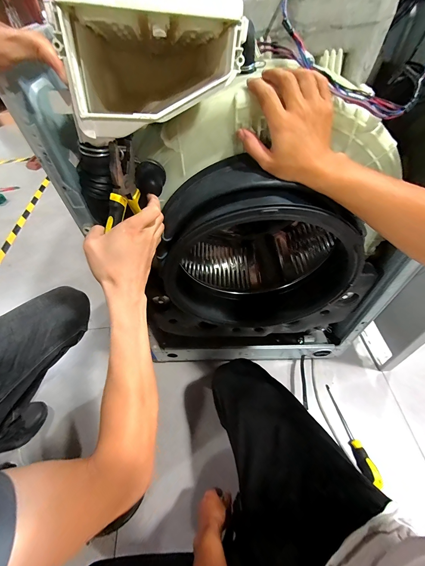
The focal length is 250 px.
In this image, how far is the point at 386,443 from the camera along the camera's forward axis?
2.223 feet

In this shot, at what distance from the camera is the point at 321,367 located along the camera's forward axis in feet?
2.686

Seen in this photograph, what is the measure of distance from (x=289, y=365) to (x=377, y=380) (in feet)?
0.829

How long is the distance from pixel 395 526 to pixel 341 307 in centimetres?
37.3

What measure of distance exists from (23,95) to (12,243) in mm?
1285

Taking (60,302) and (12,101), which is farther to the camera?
(60,302)

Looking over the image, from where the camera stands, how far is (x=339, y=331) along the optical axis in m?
0.783

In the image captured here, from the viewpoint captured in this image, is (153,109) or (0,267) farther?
(0,267)

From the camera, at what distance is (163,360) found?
0.806 metres

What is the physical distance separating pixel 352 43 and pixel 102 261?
1.652ft

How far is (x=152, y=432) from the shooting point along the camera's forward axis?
0.326m

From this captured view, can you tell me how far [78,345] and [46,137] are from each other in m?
0.763

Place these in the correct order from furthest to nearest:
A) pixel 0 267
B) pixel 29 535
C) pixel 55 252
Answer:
pixel 55 252 > pixel 0 267 > pixel 29 535

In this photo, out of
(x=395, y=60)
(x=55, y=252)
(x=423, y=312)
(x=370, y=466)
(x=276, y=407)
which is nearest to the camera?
(x=276, y=407)

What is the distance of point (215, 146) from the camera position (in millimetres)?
364

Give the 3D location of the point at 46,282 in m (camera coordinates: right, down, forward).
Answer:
(-0.869, 0.001, 1.247)

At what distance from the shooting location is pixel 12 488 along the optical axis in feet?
0.767

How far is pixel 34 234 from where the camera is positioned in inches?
51.58

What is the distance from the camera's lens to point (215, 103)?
1.084 feet

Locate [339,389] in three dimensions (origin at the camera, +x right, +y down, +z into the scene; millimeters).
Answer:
(380, 324, 779)

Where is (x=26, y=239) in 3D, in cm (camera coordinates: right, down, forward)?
(-100.6, -23.1, 128.3)

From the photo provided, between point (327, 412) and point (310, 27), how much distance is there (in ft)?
2.829

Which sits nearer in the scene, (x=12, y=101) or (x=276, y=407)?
(x=12, y=101)
